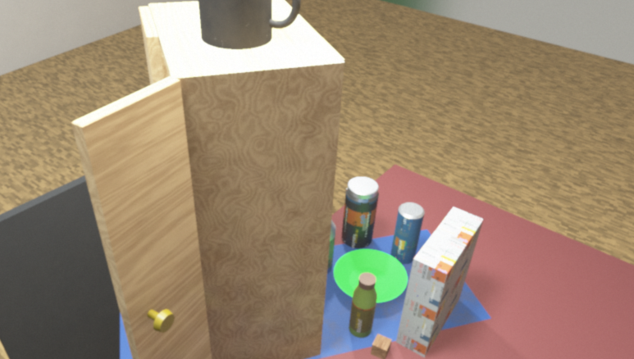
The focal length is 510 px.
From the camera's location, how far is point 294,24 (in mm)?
699

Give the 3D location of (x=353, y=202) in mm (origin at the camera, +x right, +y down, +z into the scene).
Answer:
(77, 47, 1064)

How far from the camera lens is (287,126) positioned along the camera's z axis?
2.027 ft

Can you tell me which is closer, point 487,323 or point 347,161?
point 487,323

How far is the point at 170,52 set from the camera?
59.4 centimetres

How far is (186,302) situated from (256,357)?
22.0 cm

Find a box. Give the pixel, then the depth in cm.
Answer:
(437, 280), 80.9 cm

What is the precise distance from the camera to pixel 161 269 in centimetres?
61.5

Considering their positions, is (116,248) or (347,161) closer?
(116,248)

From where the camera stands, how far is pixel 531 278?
3.571ft

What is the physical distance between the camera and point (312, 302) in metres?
0.818

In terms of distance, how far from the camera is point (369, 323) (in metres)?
0.922

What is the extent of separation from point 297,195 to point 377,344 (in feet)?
1.208

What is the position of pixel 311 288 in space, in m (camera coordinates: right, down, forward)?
(-0.009, 0.171, 0.799)

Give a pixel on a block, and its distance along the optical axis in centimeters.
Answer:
(380, 347), 89.4 centimeters

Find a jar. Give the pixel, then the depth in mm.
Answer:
[359,212], 1073 mm

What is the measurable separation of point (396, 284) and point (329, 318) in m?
0.160

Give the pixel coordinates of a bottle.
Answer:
(363, 306)

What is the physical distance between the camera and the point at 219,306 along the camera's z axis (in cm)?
75.0

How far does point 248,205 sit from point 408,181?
77.5 centimetres
